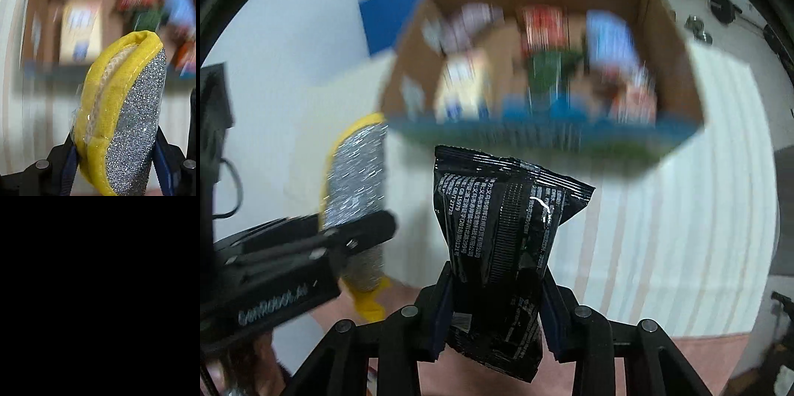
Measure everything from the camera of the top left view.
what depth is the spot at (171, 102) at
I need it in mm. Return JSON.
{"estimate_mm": 346}
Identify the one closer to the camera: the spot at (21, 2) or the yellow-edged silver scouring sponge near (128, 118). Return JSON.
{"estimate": "yellow-edged silver scouring sponge near (128, 118)"}
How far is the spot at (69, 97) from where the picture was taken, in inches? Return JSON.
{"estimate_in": 12.6}
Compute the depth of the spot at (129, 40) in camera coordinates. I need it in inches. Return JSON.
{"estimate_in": 4.0}
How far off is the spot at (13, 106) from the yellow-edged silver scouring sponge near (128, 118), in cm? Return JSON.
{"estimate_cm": 27.4}
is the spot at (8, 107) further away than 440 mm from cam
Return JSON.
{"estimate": false}
